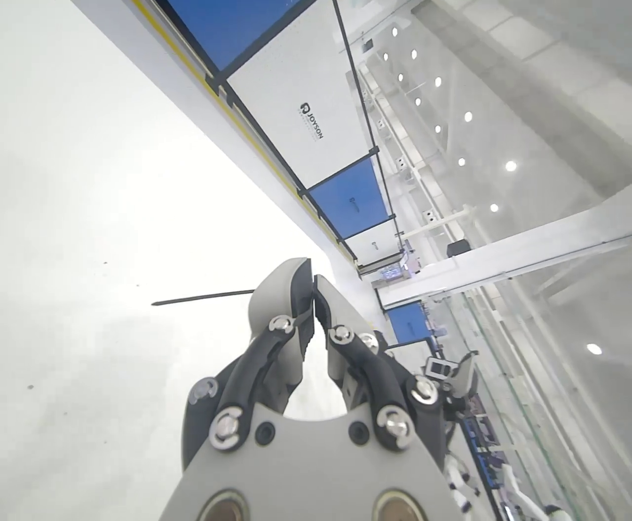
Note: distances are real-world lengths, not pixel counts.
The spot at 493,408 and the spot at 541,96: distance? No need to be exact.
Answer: roughly 469 centimetres
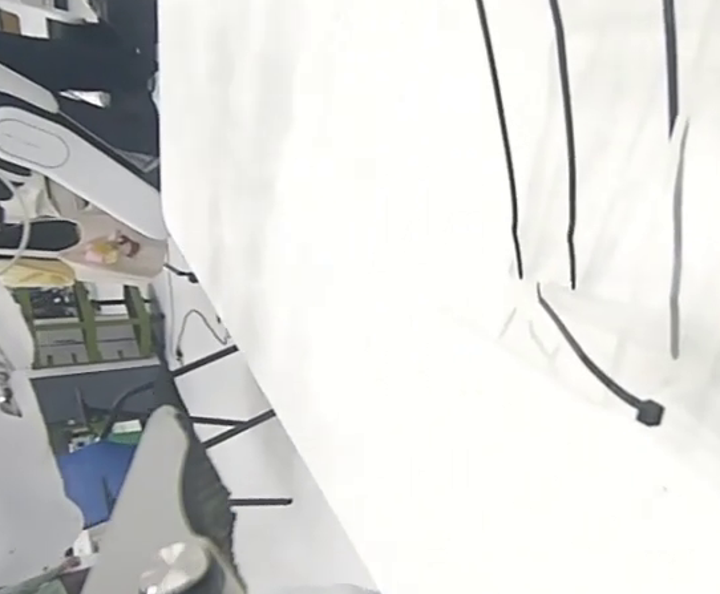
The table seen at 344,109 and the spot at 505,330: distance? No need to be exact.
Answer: roughly 17 centimetres
